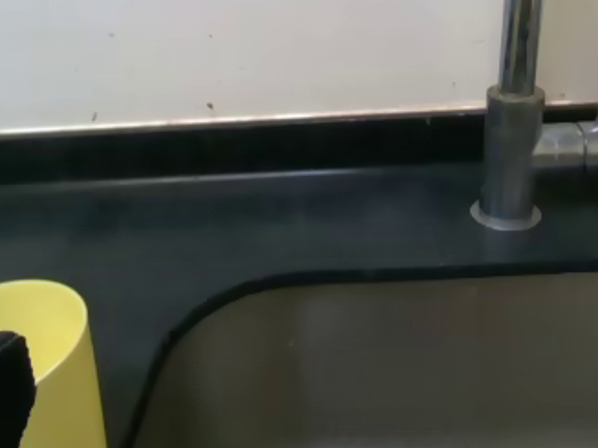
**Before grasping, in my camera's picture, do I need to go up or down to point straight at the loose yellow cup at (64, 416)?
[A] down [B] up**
[A] down

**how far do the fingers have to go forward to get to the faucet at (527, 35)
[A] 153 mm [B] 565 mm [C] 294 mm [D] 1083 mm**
[C] 294 mm

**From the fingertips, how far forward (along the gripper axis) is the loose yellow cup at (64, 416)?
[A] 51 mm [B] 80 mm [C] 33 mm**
[B] 80 mm

